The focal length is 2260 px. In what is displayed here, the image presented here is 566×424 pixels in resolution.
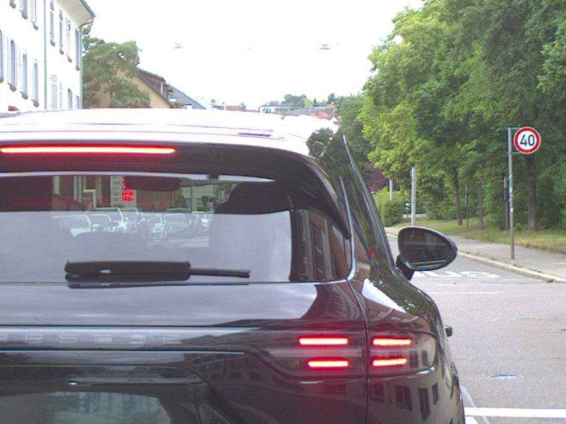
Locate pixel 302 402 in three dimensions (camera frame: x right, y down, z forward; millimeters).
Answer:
(47, 449, 5341)

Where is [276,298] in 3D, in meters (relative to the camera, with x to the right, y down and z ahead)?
(-0.02, 0.20, 5.25)

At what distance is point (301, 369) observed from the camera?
540cm

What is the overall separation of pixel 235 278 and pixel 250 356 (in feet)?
0.62

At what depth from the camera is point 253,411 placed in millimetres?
5343

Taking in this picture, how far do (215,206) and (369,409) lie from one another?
0.60 metres

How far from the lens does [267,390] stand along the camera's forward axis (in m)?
5.38

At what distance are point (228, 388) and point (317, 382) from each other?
10.7 inches

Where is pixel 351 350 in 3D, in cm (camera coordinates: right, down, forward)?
(16, 33, 541)

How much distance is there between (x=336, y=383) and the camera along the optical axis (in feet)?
18.0

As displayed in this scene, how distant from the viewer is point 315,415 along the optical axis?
535 centimetres

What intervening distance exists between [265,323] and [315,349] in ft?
0.44

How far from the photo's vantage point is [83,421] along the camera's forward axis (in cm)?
530

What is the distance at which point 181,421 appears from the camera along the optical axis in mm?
5310

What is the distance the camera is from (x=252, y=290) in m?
5.40

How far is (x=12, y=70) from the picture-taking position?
3041 inches
